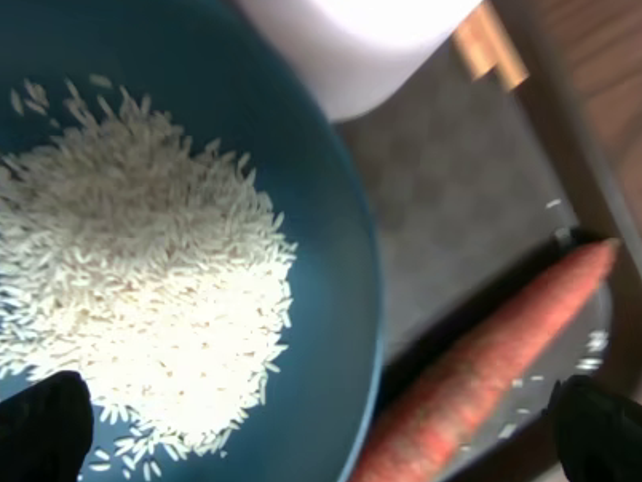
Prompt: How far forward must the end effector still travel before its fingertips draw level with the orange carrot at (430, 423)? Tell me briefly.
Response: 5.5 cm in the pointing direction.

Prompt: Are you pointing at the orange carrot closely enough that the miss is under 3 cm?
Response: nope

